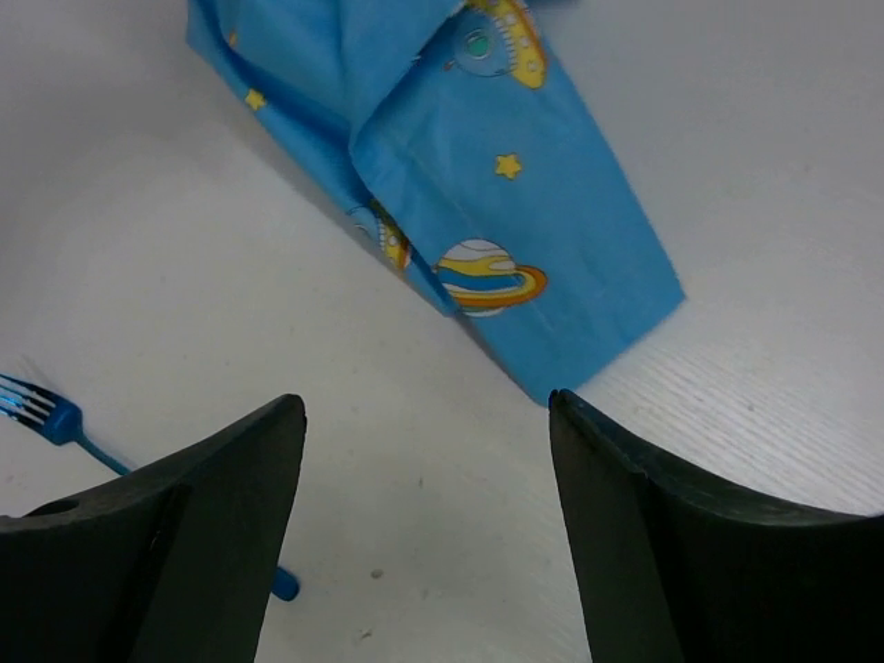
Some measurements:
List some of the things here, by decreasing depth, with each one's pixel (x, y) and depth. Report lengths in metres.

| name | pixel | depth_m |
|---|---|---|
| blue fork | [53, 416] | 0.299 |
| blue cloth | [450, 133] | 0.240 |

